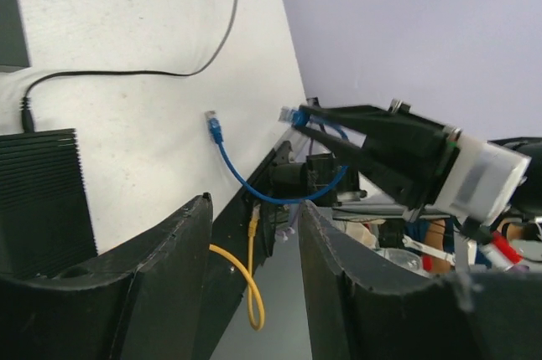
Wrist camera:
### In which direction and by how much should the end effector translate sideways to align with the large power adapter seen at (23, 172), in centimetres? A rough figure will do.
About 16cm to the left.

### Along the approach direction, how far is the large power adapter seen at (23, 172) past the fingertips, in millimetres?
67mm ahead.

